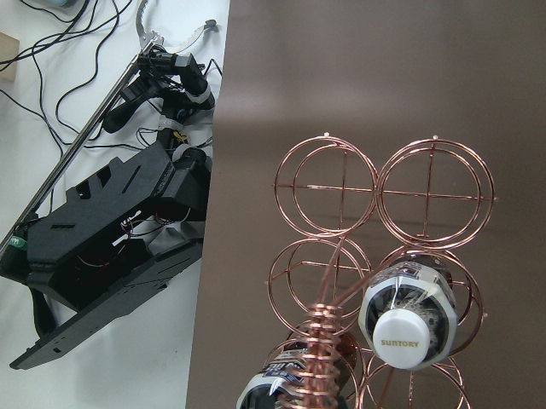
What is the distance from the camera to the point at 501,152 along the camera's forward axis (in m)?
0.433

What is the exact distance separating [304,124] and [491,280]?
11.13 inches

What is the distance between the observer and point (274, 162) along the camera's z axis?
52.5 centimetres

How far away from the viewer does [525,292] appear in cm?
41.7

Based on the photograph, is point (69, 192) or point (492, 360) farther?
point (69, 192)

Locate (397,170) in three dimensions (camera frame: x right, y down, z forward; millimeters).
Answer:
(146, -43, 470)

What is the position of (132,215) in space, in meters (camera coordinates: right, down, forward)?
(-0.193, 0.011, 0.543)

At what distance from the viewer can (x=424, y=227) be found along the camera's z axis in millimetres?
450

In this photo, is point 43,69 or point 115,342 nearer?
point 115,342

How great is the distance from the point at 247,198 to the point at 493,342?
332mm

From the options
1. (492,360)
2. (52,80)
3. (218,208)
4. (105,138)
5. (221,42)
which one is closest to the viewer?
(492,360)

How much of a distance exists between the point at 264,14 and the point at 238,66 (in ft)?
0.255

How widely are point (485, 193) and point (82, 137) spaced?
2.176ft

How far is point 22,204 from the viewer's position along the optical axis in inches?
31.69

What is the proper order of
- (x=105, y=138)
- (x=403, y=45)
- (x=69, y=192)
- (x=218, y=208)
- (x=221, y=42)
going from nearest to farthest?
(x=403, y=45), (x=218, y=208), (x=69, y=192), (x=221, y=42), (x=105, y=138)

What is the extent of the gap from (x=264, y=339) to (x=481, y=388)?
0.253 m

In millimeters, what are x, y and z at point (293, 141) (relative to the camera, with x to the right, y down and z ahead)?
(27, -85, 517)

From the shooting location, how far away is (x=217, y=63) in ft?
2.186

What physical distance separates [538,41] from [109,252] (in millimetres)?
638

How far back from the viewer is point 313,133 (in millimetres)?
508

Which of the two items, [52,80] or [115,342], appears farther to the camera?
[52,80]

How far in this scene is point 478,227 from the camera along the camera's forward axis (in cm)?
43.4

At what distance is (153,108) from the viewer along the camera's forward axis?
0.716m
